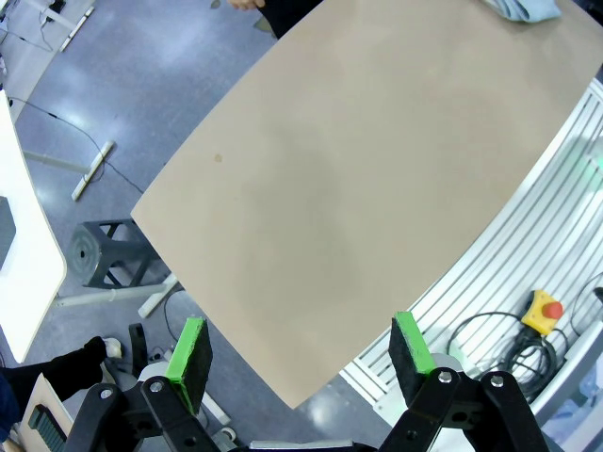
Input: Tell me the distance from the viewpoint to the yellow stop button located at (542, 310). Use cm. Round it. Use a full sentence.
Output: The estimated depth of the yellow stop button located at (542, 310) from the camera is 59 cm.
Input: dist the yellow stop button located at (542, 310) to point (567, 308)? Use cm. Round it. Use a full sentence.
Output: From the yellow stop button located at (542, 310) to point (567, 308) it is 13 cm.
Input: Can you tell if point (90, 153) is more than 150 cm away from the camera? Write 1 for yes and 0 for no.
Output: 1
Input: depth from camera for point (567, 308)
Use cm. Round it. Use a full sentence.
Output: The depth of point (567, 308) is 62 cm.
